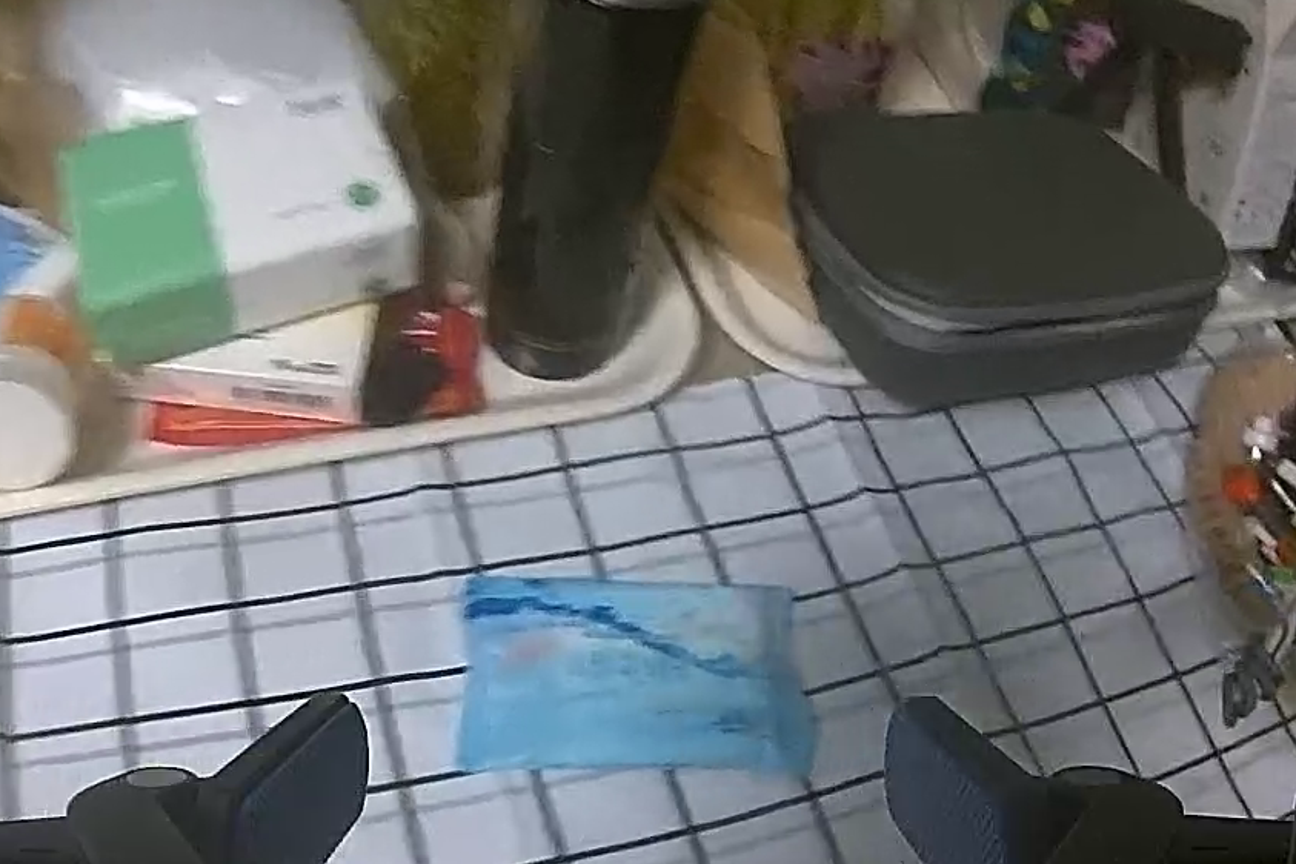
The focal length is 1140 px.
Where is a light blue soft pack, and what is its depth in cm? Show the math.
Position in the image: (581, 677)
Edge pixels: (467, 673), (798, 677)
Span in the image = √((798 - 467)² + (677 - 673)²) = 331 px
Real span ≈ 12.1 cm
Depth = focal length · real span / span in the image = 1140 · 12.1 / 331 = 41.7 cm
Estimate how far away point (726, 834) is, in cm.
38.1
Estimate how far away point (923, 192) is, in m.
0.497
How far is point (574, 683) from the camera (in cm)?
39.5
